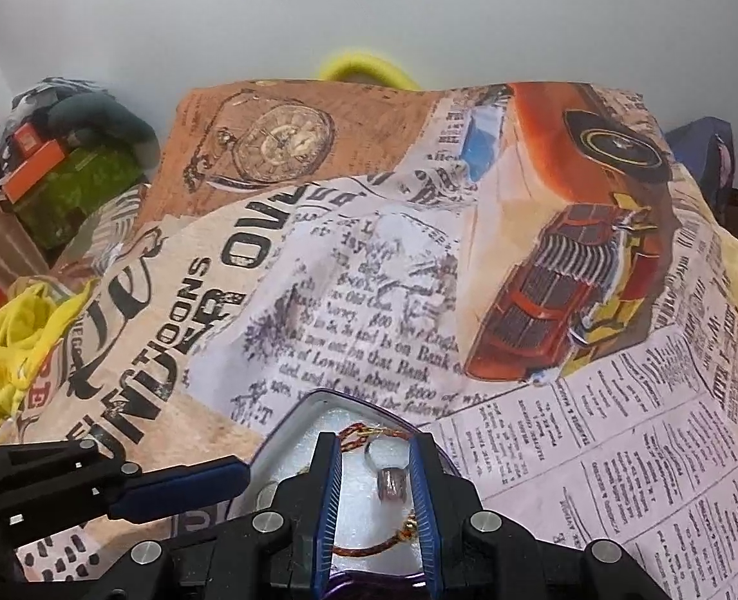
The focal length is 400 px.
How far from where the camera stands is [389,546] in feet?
0.400

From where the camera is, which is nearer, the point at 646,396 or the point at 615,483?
the point at 615,483

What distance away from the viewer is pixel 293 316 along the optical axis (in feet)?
0.764

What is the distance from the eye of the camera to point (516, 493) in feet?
0.482

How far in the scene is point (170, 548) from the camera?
65 mm

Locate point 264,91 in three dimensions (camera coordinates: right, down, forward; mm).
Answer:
(-158, -324, 539)

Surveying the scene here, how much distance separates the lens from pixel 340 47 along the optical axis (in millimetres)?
1091

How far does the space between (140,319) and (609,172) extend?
0.484 metres

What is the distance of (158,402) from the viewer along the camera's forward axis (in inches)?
8.38

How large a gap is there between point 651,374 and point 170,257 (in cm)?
34.5

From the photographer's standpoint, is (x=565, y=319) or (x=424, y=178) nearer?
(x=565, y=319)

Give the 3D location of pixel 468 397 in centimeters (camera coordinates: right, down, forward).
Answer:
(5.0, 4.8, 19.1)

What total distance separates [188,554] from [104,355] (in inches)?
9.81

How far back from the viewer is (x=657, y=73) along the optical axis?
2.821 ft

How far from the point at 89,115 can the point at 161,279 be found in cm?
141.4

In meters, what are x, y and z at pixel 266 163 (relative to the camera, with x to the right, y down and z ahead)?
(-0.125, -0.172, 0.464)

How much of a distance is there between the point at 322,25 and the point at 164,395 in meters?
1.248

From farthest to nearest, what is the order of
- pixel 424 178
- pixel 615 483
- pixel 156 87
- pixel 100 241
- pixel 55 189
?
pixel 156 87
pixel 55 189
pixel 100 241
pixel 424 178
pixel 615 483

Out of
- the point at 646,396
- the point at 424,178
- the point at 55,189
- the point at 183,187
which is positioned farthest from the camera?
the point at 55,189

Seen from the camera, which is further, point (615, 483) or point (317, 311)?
point (317, 311)

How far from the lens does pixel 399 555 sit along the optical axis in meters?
0.118

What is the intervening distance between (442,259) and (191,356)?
16.2 centimetres

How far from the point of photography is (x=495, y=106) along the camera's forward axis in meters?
0.522
